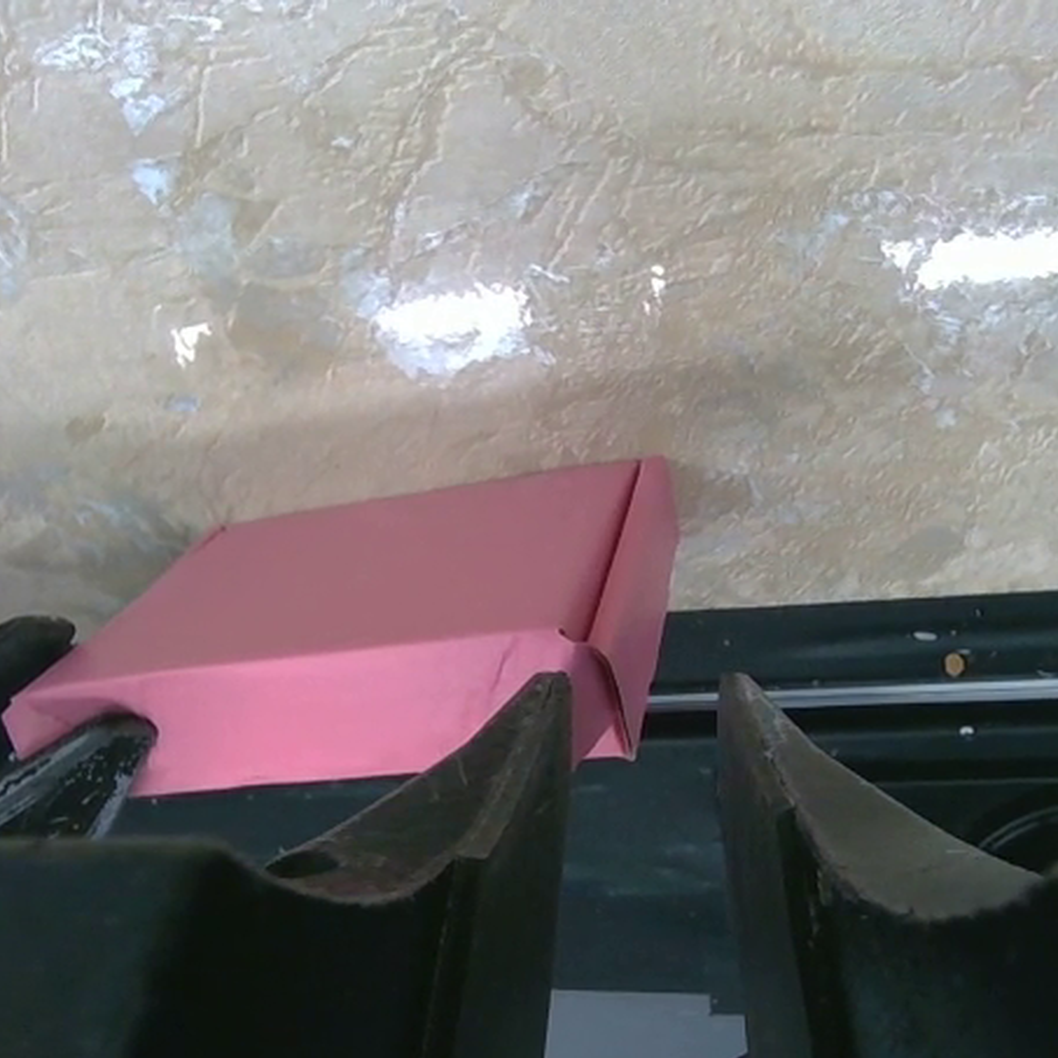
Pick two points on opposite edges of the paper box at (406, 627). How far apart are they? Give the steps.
True size ≈ 12.5 cm
Opposite edges: (65, 657), (663, 605)
Apparent size = √((663 − 65)² + (657 − 605)²) = 600 px
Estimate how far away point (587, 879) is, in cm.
29.6
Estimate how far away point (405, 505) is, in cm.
23.0
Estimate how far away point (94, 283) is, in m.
0.217
